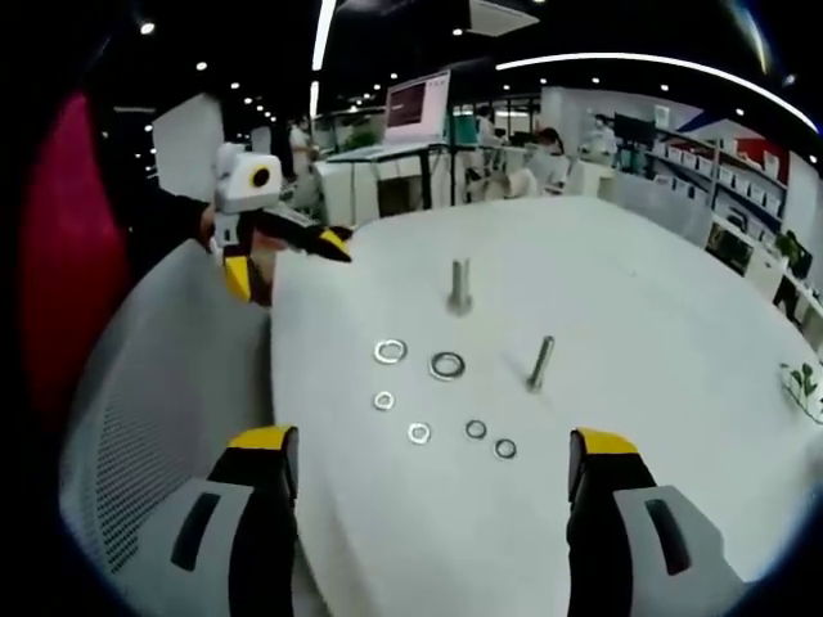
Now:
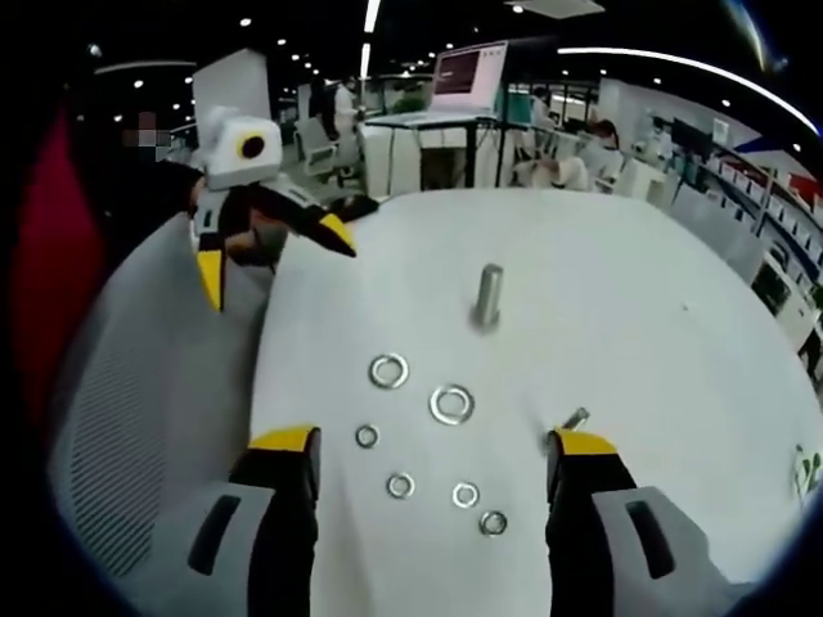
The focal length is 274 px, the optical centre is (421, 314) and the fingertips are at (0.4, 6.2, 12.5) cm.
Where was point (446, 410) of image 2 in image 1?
[442, 371]
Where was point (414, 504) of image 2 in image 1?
[433, 445]
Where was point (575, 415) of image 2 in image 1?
[544, 344]
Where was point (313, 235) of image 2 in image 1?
[314, 249]
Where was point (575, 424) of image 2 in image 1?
[545, 349]
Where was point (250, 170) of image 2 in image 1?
[258, 197]
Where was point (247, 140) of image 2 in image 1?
[257, 171]
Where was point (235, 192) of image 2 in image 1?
[244, 216]
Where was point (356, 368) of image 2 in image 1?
[362, 352]
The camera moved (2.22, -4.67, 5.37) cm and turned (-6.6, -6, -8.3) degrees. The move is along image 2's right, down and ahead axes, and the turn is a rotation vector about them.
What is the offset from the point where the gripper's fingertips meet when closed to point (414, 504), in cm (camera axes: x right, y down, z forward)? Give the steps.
Same point in image 1: (433, 445)
Lens distortion: too large to triangulate
Depth by eye ≈ 15.3 cm
Right of the camera ≈ -0.4 cm
Down from the camera ≈ 12.9 cm
Offset = (right, down, depth) - fingertips = (-0.4, 12.9, 15.3) - (0.4, 6.2, 12.5) = (-0.8, 6.7, 2.8) cm
Between the fingers? no
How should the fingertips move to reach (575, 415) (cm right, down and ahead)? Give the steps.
Same point in image 1: (544, 344)
Lens distortion: too large to triangulate
Depth by eye ≈ 13.9 cm
Right of the camera ≈ 9.4 cm
Down from the camera ≈ 6.2 cm
Offset = (right, down, depth) - fingertips = (9.4, 6.2, 13.9) - (0.4, 6.2, 12.5) = (9.0, 0.0, 1.4) cm
Between the fingers? no
